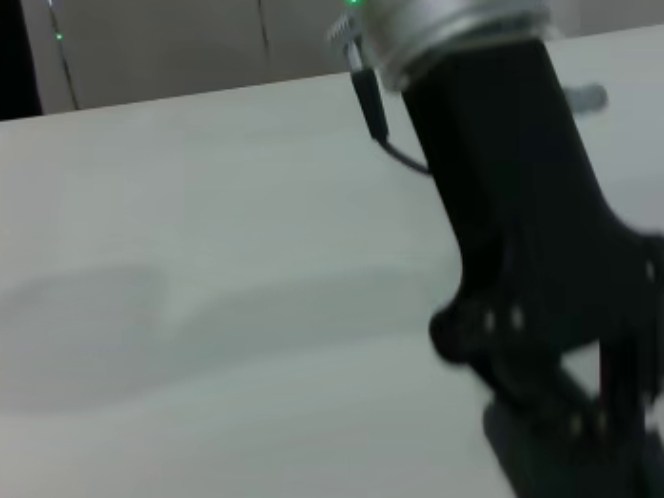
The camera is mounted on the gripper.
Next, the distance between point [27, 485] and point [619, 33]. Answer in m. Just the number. 0.529
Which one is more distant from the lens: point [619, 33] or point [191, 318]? point [619, 33]
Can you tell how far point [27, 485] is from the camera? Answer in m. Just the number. 0.452
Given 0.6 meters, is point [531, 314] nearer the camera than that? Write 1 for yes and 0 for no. 1
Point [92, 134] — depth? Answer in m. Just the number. 0.735
